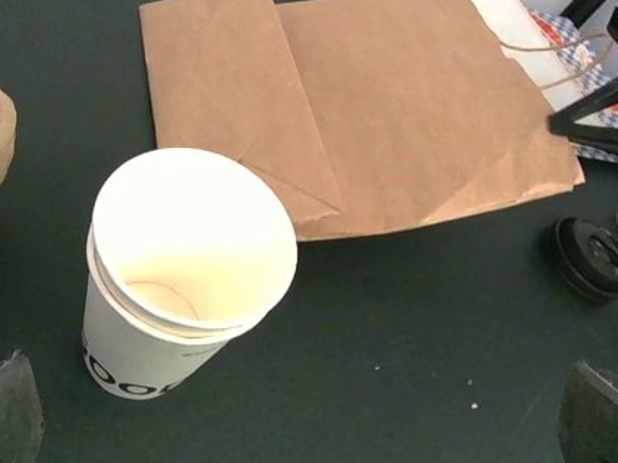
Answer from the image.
1. Depth estimate for pixel column 615, row 69, please.
(1) 87.6 cm
(2) 50.2 cm
(1)
2. Depth estimate for pixel column 112, row 311, please.
(1) 8.3 cm
(2) 23.0 cm
(3) 13.8 cm
(2)
3. Depth estimate for pixel column 180, row 153, please.
(1) 25.7 cm
(2) 39.9 cm
(1)
4. Depth estimate for pixel column 116, row 402, please.
(1) 31.3 cm
(2) 54.2 cm
(1)
